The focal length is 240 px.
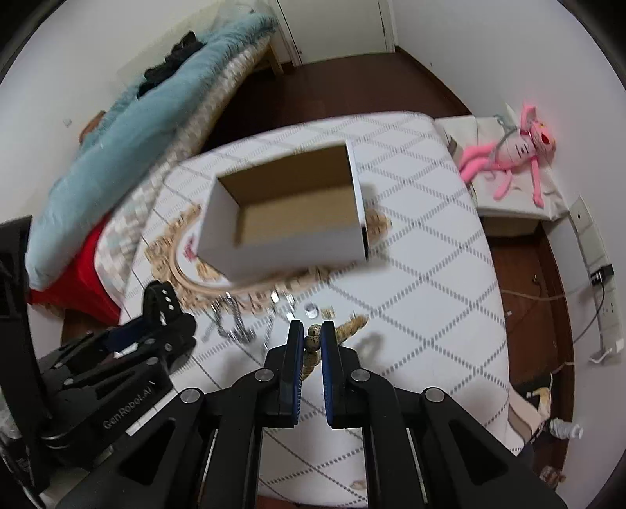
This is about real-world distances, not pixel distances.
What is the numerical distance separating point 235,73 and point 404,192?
3.525 feet

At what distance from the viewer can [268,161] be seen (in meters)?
0.270

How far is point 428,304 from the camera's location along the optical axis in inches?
8.68

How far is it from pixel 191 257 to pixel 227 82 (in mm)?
899

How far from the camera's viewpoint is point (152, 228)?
0.396 m

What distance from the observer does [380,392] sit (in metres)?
0.063

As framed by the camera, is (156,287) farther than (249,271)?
No

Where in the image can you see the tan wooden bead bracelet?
(313,341)

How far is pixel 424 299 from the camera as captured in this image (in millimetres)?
223

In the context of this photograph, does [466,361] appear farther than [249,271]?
No

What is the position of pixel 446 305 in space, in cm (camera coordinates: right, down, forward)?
(13.6, 4.0, 21.4)

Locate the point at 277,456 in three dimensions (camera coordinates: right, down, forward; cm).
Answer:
(-3.6, 19.8, 19.2)

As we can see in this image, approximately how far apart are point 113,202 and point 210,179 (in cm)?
27.7

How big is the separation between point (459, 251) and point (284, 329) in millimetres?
211

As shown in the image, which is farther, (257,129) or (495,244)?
(257,129)

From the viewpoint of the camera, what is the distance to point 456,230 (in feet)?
0.793

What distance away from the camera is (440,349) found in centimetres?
19.9

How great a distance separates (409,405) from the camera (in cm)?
6.0
